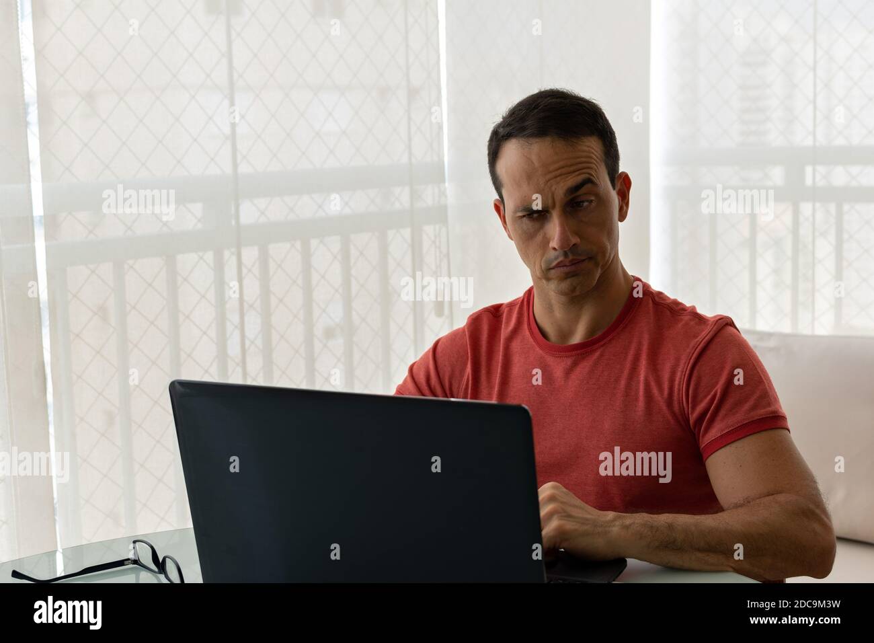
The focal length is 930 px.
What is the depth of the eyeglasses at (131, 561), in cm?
128.5
